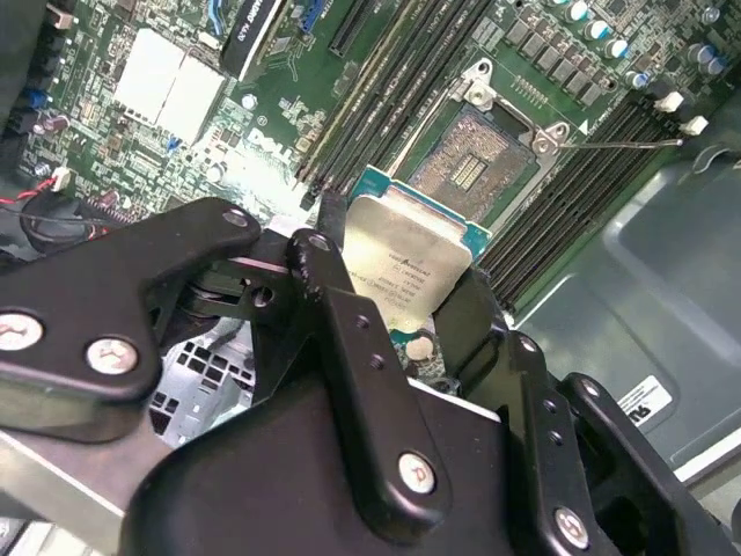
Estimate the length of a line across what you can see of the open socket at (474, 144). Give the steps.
True span ≈ 7.6 cm
Opposite edges: (430, 107), (528, 190)
Span in the image = √((528 − 430)² + (190 − 107)²) = 128 px
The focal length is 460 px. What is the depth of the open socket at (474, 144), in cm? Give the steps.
Distance = focal length × true span / span in the image = 460 × 7.6 / 128 = 27.3 cm
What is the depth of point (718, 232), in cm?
21.5
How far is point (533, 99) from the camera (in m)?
0.24
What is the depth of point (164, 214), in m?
0.09
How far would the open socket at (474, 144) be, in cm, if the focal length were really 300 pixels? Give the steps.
Distance = focal length × true span / span in the image = 300 × 7.6 / 128 = 17.8 cm
